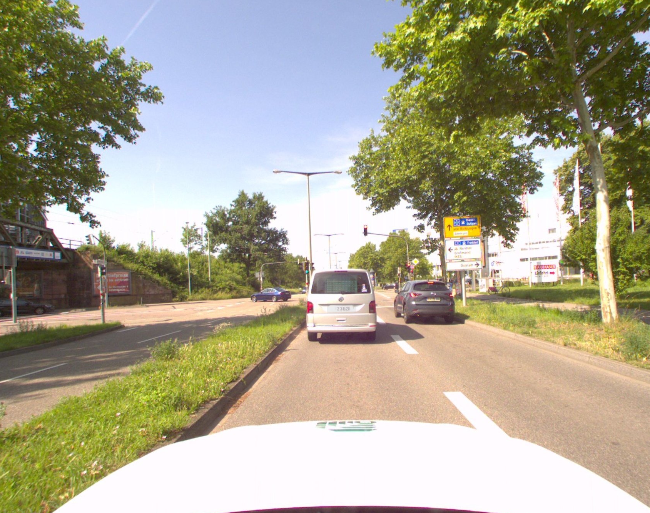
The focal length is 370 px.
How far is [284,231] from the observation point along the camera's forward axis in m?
80.5

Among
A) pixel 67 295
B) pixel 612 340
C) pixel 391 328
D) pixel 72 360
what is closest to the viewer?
pixel 612 340

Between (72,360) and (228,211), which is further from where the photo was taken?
(228,211)

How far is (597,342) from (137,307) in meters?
39.1

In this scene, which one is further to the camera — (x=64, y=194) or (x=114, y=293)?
(x=114, y=293)

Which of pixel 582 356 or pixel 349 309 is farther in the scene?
pixel 349 309

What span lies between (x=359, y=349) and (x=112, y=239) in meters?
48.1

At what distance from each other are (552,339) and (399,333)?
13.6ft

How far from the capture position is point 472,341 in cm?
933

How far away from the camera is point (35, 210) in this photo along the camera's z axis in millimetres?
16665

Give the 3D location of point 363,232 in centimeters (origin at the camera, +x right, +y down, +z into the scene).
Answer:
(312, -181, 2916)

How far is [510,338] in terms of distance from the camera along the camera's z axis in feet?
31.8

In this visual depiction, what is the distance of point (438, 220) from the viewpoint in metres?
23.9

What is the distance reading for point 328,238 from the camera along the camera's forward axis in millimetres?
65105

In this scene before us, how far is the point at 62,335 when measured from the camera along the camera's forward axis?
44.5 feet

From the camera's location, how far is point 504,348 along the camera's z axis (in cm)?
830

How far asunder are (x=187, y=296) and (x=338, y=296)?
143 ft

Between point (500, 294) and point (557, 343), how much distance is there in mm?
22781

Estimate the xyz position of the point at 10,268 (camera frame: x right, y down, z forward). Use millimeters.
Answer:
(-33153, 1344, 41014)

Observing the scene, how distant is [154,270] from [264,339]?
151 ft

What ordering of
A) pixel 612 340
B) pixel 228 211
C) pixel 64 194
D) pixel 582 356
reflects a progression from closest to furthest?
pixel 582 356, pixel 612 340, pixel 64 194, pixel 228 211

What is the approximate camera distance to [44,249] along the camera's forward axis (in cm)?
4015

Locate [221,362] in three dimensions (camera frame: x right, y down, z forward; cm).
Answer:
(-173, 178, 630)
